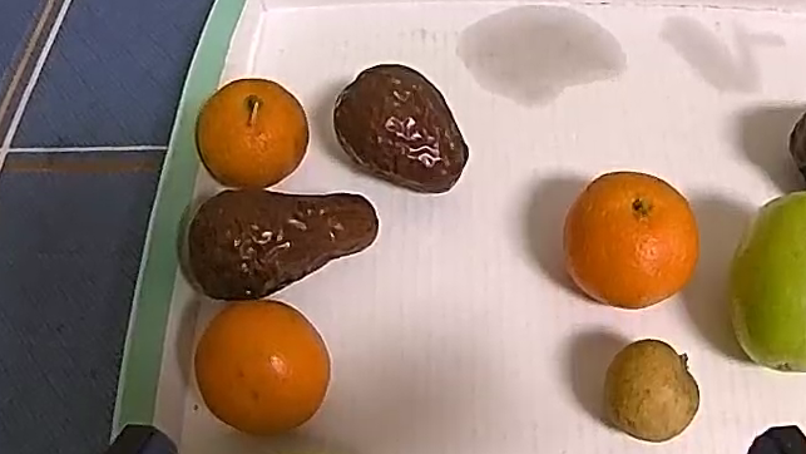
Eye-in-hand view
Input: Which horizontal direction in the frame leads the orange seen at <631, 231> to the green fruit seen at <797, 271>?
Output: right
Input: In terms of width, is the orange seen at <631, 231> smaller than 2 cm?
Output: no
